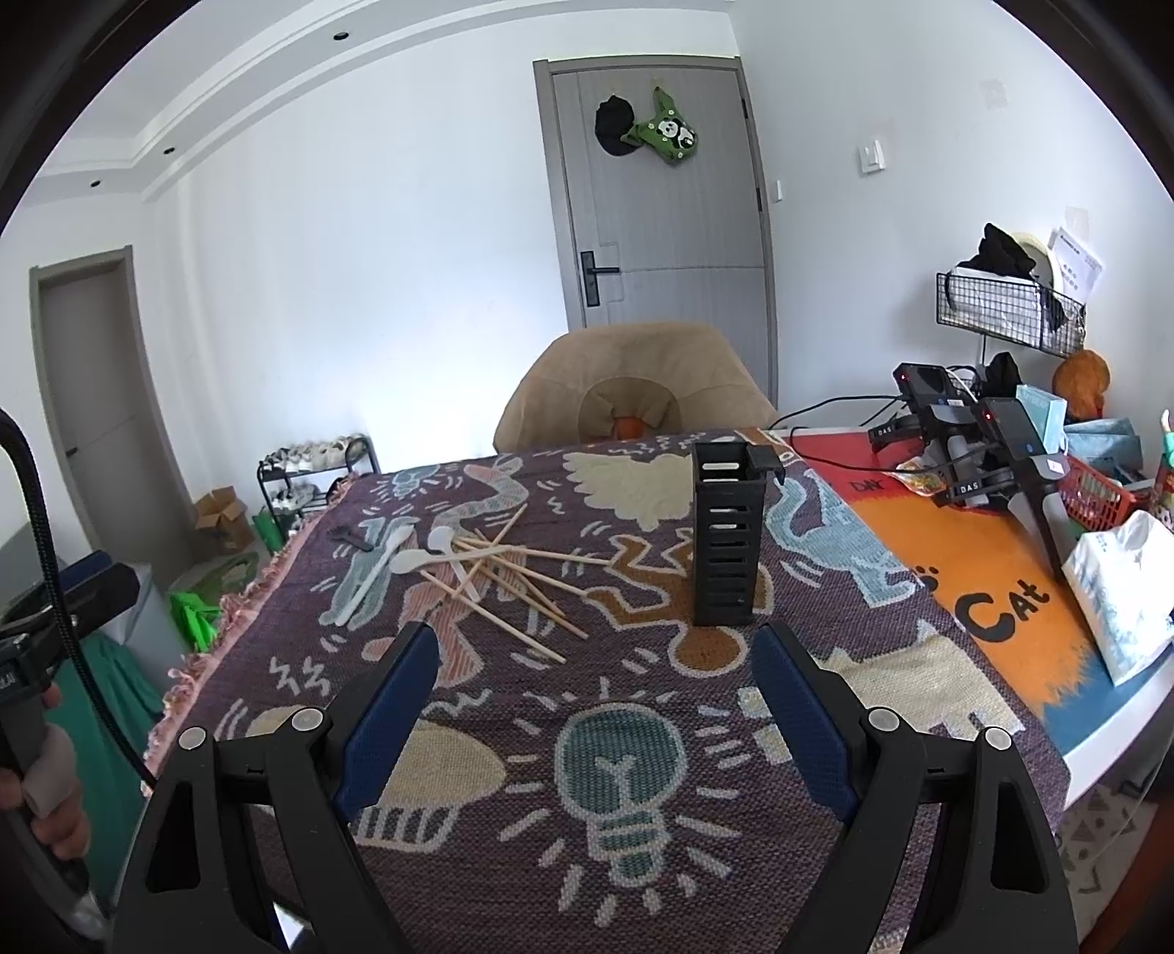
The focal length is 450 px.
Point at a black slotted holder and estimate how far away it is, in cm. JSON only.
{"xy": [752, 461], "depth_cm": 29.5}
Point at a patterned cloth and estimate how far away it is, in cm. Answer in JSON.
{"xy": [621, 796], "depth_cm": 21.7}
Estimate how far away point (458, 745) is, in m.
0.256
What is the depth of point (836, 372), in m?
1.278
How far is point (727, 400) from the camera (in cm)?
76.2
